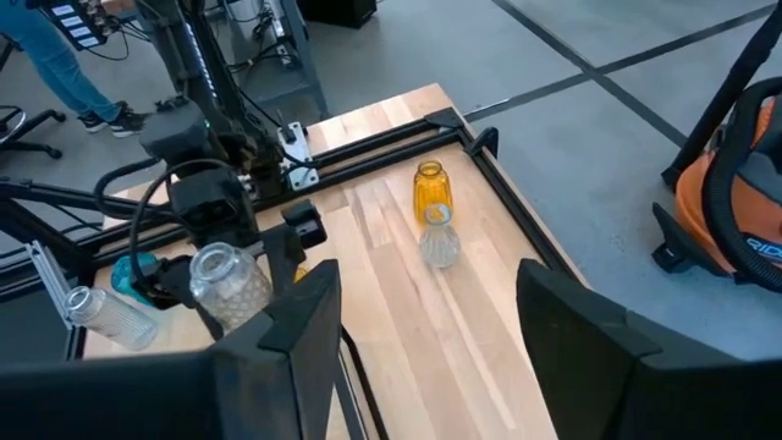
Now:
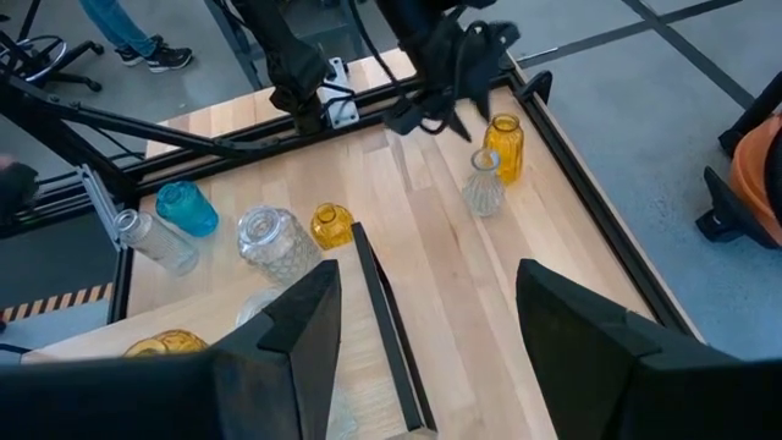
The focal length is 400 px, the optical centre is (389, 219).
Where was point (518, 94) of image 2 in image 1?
[468, 149]
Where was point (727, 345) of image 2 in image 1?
hidden
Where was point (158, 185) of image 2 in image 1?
[114, 256]
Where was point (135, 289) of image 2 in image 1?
hidden
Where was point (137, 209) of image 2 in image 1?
[91, 284]
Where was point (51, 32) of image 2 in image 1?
[10, 102]
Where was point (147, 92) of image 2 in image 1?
[109, 157]
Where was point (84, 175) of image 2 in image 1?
[34, 252]
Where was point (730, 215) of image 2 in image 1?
[680, 247]
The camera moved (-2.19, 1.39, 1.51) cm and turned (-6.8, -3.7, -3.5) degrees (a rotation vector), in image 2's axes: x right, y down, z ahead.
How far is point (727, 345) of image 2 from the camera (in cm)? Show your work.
In image 1: hidden, so can't triangulate
Estimated depth: about 118.2 cm
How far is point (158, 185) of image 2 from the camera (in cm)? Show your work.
In image 1: (114, 256)
Lens distortion: small
With the camera's turn undone = (114, 256) rotated by (6.8, 3.7, 3.5) degrees = (151, 193)
Shift in y = 193 - 185 = 8 px, too small to triangulate
Estimated depth: about 72.1 cm
